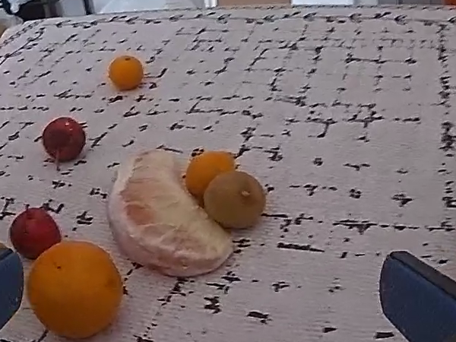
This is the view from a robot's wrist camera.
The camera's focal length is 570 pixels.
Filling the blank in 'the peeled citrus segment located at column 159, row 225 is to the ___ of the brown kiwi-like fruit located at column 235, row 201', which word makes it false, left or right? Right.
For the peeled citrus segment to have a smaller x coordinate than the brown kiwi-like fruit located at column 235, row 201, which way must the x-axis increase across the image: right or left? Right.
